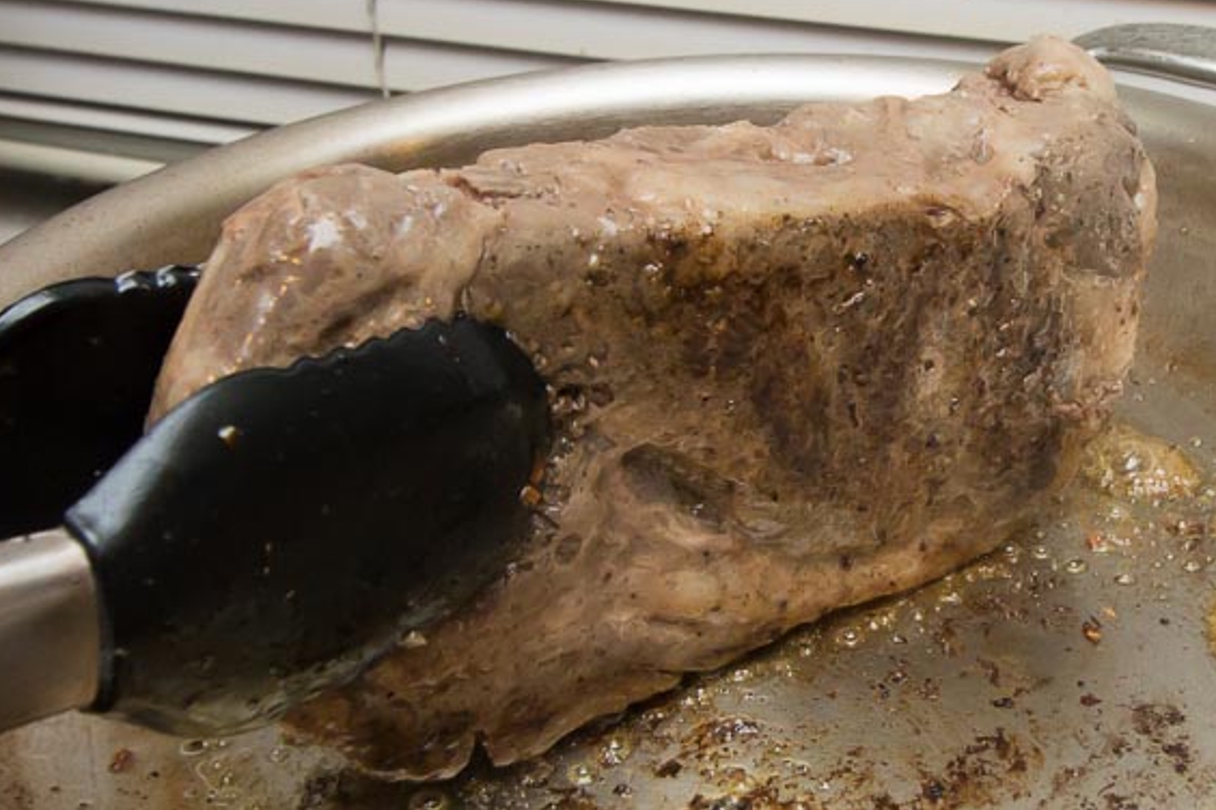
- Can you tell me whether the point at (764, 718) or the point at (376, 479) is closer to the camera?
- The point at (376, 479), I think.
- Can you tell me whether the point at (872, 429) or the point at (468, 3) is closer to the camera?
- The point at (872, 429), I think.
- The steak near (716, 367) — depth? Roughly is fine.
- Looks like 46 cm.
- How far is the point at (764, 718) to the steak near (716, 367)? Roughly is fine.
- Roughly 8 cm in a straight line.
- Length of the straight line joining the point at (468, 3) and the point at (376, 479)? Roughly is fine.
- The distance is about 39 cm.
